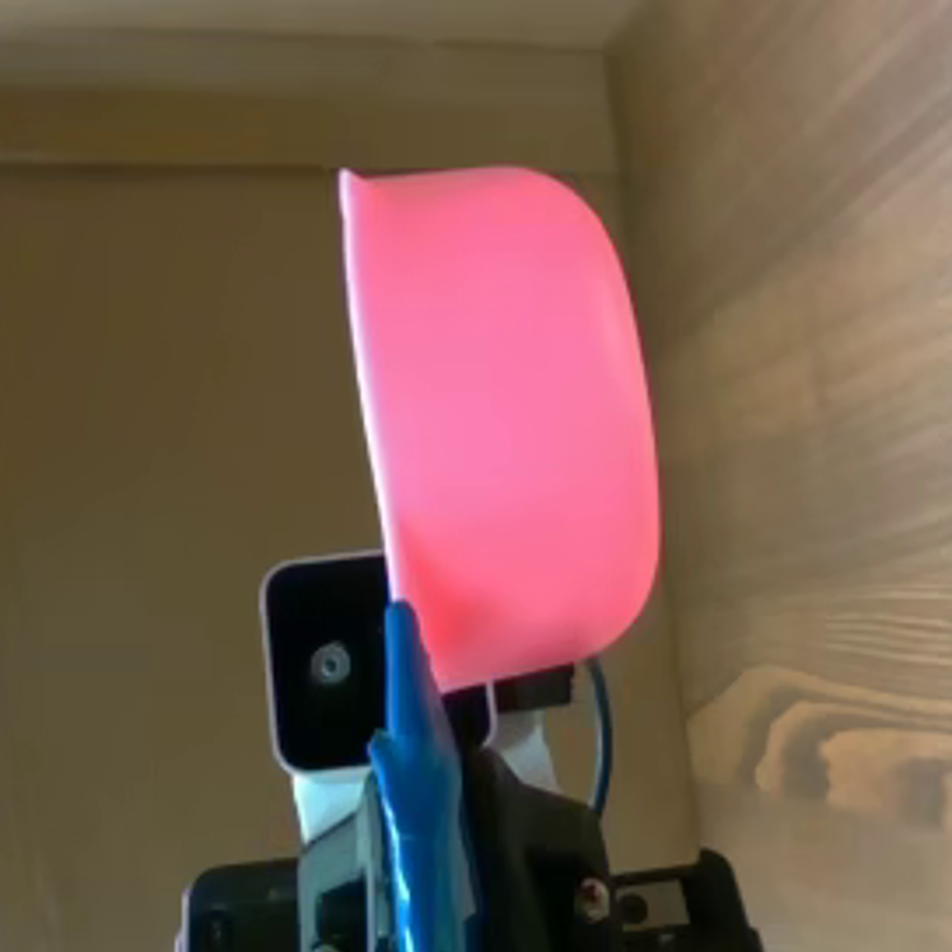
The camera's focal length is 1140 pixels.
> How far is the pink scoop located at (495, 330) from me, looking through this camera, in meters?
0.13 m
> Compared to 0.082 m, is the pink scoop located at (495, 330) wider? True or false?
False
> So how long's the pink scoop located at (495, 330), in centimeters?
6 cm
